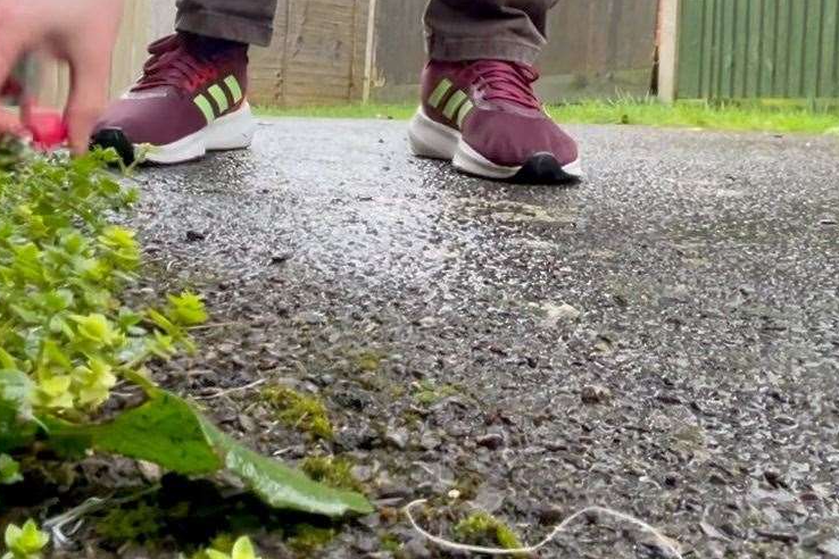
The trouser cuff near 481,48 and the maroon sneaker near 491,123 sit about 0.4 feet from each other.
